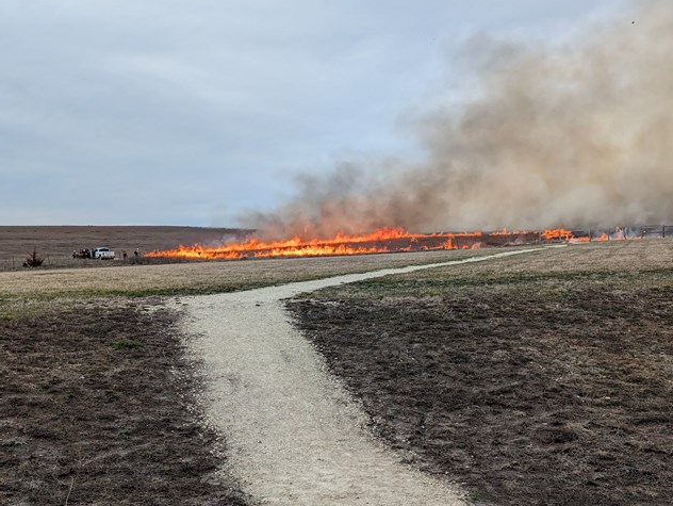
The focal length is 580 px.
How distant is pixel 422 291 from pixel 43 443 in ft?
58.0

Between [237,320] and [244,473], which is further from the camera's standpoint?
[237,320]

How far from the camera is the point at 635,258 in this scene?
131 ft

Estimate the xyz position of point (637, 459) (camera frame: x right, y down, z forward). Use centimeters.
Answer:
(542, 372, 1032)

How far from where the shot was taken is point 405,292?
995 inches

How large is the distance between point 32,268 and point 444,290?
4805 cm

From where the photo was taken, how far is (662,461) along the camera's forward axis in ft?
33.6

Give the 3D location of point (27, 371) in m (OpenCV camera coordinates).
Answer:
(-7.39, 2.83, 13.77)

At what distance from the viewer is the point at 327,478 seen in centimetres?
913

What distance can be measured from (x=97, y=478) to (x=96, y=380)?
4596 millimetres

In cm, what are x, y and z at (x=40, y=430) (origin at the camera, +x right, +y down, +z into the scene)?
(-547, 330, 1066)

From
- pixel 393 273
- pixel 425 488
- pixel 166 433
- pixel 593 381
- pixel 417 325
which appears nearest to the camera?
pixel 425 488

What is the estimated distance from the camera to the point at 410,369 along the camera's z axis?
1493 cm

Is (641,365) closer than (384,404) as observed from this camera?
No

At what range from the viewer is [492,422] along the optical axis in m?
11.9

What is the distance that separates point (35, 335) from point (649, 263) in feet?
109

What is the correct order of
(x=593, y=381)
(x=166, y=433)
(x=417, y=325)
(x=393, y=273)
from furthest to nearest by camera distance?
(x=393, y=273)
(x=417, y=325)
(x=593, y=381)
(x=166, y=433)

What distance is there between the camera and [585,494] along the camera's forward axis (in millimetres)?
9118

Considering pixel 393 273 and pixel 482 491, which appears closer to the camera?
pixel 482 491

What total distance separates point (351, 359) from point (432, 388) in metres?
2.72

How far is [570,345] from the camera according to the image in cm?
1695

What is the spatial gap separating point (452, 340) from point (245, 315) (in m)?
7.38

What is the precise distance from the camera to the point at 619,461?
403 inches
